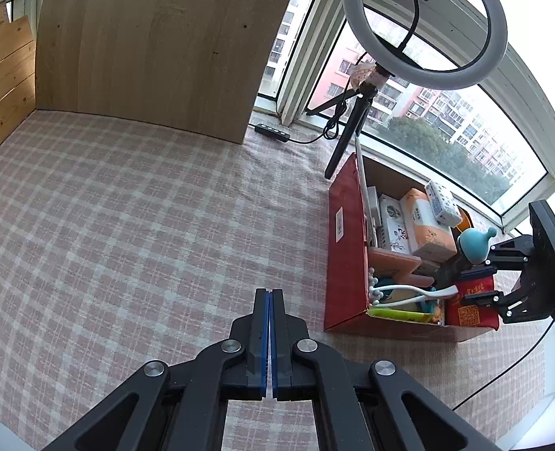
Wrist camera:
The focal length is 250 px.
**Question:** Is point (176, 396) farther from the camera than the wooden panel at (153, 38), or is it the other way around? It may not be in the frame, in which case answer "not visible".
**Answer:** the wooden panel at (153, 38)

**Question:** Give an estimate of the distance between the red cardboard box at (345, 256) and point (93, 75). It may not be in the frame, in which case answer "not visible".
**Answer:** approx. 54.7 cm

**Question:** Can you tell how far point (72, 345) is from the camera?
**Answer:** approx. 17.7 cm

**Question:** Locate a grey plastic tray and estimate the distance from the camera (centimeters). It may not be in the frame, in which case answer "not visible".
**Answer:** not visible

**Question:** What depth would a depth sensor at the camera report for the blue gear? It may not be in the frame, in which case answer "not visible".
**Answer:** not visible

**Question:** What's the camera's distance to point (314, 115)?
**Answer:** approx. 52.6 cm

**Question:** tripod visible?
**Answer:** yes

